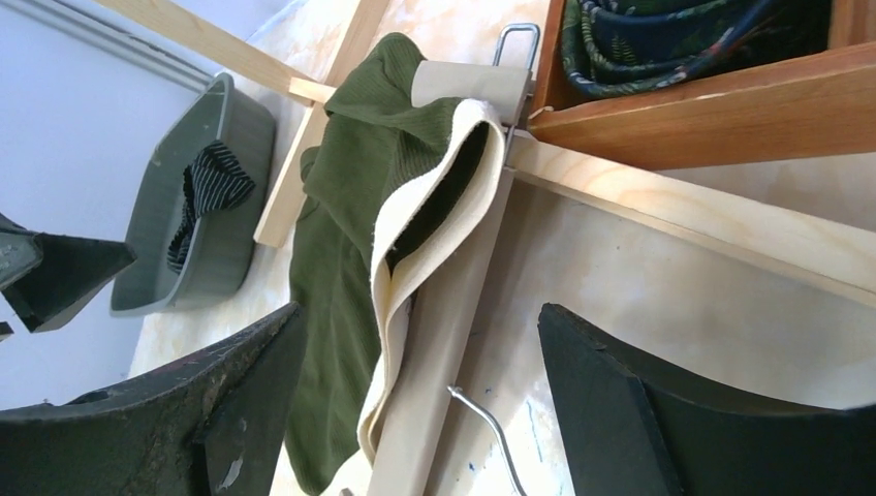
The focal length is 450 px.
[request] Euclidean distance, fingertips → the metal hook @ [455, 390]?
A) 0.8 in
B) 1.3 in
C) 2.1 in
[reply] C) 2.1 in
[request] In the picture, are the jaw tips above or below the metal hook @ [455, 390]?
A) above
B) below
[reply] A) above
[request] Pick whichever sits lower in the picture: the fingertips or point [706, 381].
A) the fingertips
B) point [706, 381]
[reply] B) point [706, 381]
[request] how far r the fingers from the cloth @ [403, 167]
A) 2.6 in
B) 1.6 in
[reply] A) 2.6 in
